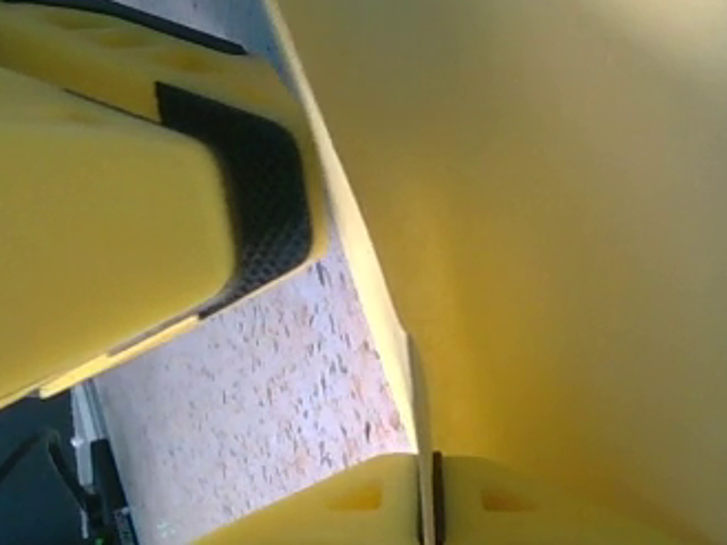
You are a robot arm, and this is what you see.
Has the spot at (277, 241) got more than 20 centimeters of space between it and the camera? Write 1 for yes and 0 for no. 0
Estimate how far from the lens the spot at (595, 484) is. About 8.6 centimeters.
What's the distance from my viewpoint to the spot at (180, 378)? About 30.1 centimeters.
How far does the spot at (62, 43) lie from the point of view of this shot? About 11.2 centimeters.
